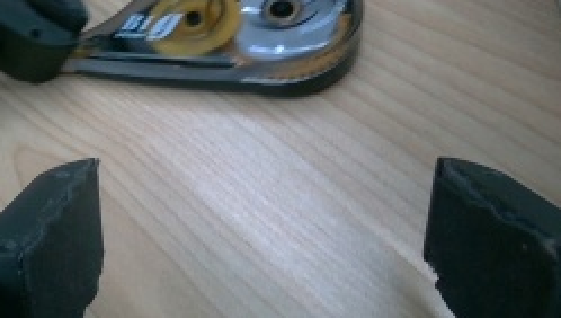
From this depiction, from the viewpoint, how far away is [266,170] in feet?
0.442

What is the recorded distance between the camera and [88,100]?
5.85 inches

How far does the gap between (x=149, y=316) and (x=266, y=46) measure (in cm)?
8.3

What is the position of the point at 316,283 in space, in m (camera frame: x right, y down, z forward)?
(0.008, 0.029, 0.118)

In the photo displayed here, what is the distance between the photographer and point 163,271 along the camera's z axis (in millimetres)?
119

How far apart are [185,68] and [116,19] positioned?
0.034 meters

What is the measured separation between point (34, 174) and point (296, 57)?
0.273 feet

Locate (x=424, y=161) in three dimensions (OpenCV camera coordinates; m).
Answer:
(0.038, 0.001, 0.136)

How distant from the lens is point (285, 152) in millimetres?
138

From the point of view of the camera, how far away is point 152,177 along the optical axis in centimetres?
13.4

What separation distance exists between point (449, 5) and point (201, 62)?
85 millimetres

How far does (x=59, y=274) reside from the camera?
0.068 metres

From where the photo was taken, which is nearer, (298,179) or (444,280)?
(444,280)

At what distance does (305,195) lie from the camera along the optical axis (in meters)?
0.131

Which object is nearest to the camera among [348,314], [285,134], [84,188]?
[84,188]

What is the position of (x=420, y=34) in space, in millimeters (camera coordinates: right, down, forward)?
(44, -39, 161)

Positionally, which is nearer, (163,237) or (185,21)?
(163,237)

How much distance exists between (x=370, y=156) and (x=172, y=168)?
55 mm

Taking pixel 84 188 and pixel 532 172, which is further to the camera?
pixel 532 172

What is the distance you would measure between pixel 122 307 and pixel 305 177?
0.057 metres

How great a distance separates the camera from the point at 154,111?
14.6cm

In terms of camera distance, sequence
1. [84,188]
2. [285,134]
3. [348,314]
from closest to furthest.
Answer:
1. [84,188]
2. [348,314]
3. [285,134]

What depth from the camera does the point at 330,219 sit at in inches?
4.99
